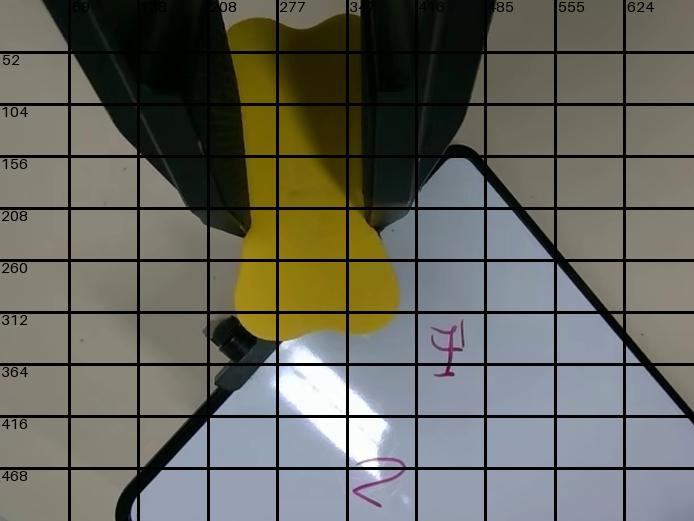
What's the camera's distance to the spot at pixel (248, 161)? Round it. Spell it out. Nine centimetres.
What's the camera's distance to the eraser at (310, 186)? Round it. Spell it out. Nine centimetres.
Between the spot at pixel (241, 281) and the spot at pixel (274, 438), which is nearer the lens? The spot at pixel (241, 281).
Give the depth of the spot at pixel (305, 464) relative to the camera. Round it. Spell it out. Nineteen centimetres.
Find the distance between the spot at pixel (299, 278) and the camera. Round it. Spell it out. Ten centimetres.
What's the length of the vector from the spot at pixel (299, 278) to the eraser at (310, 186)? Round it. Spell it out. Two centimetres.
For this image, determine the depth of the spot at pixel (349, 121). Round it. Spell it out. Nine centimetres.
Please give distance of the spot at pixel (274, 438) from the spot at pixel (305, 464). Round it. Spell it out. Two centimetres.
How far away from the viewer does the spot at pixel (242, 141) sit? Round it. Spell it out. Nine centimetres.
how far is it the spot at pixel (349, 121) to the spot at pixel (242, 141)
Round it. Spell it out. Two centimetres.
